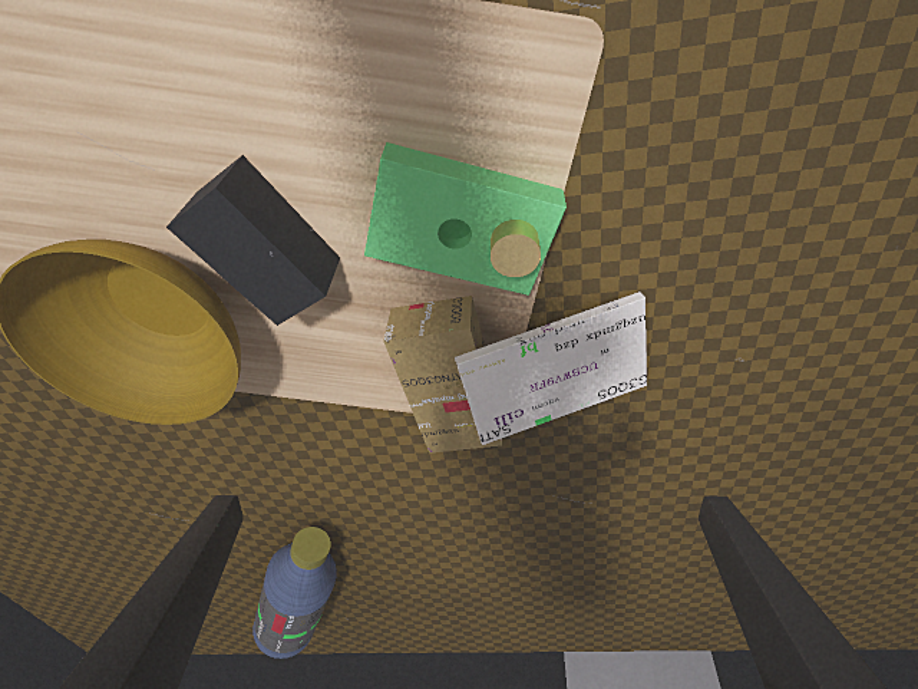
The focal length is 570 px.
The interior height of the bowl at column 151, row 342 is 4.4 cm.
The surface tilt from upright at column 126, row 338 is 50 deg.
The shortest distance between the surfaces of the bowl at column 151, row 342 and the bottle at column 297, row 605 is 16.6 cm.
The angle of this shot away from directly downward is 41 deg.
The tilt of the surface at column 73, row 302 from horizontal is 44 deg.
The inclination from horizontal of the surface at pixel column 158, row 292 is 0 deg.
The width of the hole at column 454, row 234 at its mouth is 1.6 cm.
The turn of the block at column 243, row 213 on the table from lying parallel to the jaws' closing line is 56 deg.
